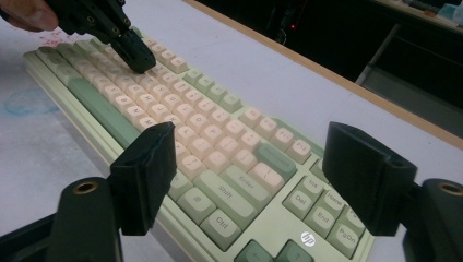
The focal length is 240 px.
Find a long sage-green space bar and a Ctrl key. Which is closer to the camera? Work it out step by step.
Long sage-green space bar: pixel (119, 128), depth ≈ 19.7 cm
Ctrl key: pixel (218, 226), depth ≈ 15.3 cm
Comparison: 15.3 < 19.7
Answer: Ctrl key
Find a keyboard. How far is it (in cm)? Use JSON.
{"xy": [252, 209], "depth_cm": 16.6}
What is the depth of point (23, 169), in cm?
18.1
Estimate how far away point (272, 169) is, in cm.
19.4
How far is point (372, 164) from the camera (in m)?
0.074
